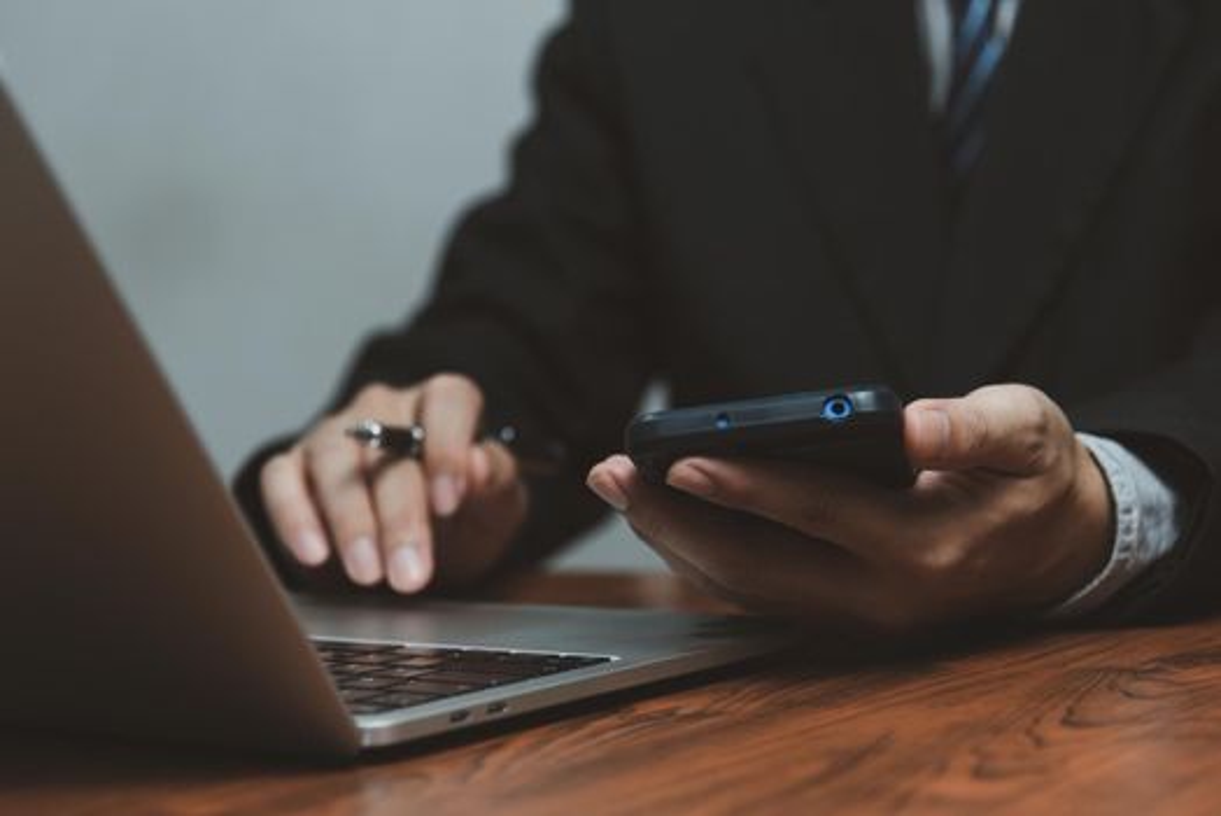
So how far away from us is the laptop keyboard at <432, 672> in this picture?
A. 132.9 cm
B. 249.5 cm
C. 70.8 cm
C. 70.8 cm
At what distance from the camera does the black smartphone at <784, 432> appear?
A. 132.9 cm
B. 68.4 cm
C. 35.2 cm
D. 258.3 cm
B. 68.4 cm
